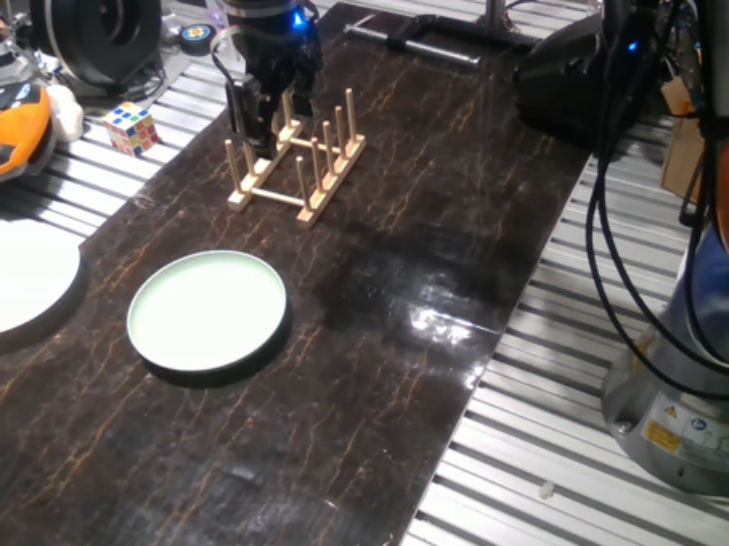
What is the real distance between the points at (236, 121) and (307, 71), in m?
0.103
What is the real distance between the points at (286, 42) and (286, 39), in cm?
0.3
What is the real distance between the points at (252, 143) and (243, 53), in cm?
9.6
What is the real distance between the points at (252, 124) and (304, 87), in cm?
11.4
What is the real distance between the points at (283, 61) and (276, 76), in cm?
2.1
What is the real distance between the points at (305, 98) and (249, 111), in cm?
12.5
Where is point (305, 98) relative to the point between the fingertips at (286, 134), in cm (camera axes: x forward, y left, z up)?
0.8, -2.1, 4.2
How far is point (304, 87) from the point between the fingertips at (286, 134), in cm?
5.5
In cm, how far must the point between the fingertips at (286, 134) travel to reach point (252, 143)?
6.0
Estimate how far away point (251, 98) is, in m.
0.721
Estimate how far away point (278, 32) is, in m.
0.700
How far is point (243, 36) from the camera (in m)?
0.705
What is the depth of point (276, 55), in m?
0.715
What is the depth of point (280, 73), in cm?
74.4
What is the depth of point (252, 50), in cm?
71.2
